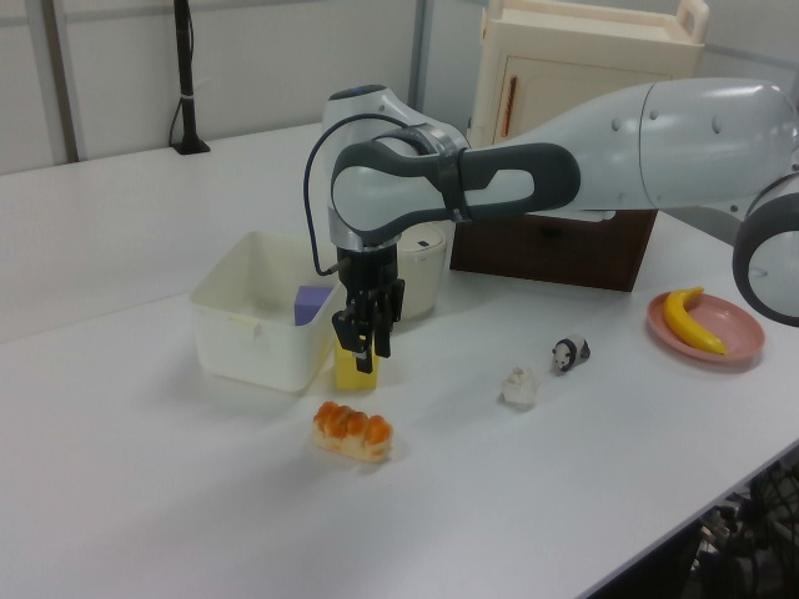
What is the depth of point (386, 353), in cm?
102.4
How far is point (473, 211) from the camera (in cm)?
70.2
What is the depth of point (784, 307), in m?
0.57
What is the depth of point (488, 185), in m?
0.68
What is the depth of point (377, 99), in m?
0.82
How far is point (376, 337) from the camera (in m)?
1.02
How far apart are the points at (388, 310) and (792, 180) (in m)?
0.51
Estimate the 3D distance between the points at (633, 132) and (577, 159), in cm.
5.0
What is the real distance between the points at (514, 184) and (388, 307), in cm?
34.9
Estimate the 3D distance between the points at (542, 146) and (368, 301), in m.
0.36
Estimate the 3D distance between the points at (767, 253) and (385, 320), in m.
0.53
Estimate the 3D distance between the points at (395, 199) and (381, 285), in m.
0.21
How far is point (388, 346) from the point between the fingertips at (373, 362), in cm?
2.9
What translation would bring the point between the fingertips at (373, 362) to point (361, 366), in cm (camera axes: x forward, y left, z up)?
-2.9, 1.5, -0.2
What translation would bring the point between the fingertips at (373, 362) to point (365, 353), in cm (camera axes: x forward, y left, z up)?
-4.0, 1.0, 1.4
